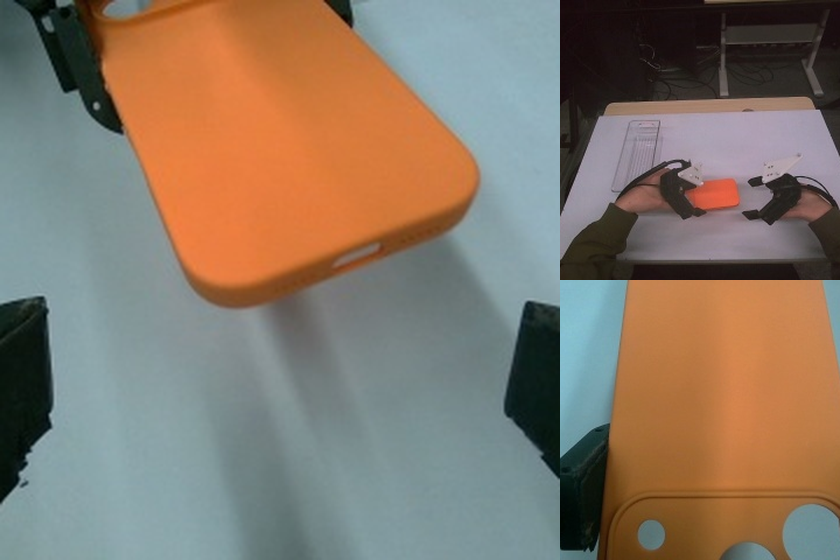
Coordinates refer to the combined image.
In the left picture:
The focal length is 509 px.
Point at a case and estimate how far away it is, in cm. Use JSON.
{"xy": [281, 150], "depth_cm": 13.7}
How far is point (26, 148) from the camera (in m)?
0.25
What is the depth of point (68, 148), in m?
0.25
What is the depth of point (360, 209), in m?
0.12
